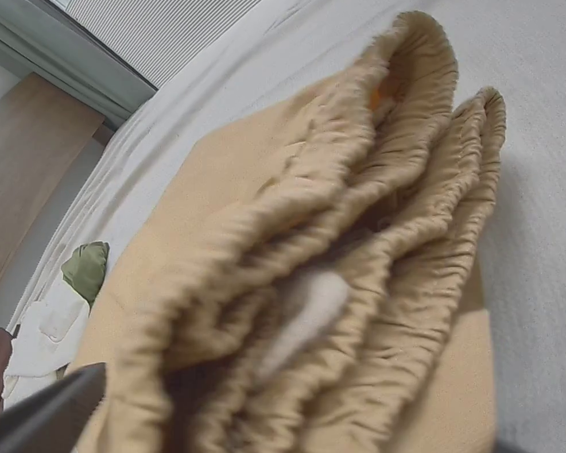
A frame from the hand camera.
Guess how far the spot at 225,35 is from the lens. Depth: 29.1 in.
Quick one: the spot at 138,22 or the spot at 171,99, which is farther out from the camera? The farther one is the spot at 138,22.
Is the spot at 84,191 in front of the spot at 480,281, as seen from the camera? True or false? False
Depth reading at the spot at 338,42? I'd say 9.6 in.
What is the depth value of the spot at 39,68? Close to 32.2 in.
How much distance lies between the spot at 338,42 and the spot at 138,22, point to point? About 39.5 in, straight-line.
Please give distance of the spot at 225,35 from the spot at 480,281. Best guess: 34.6 in.
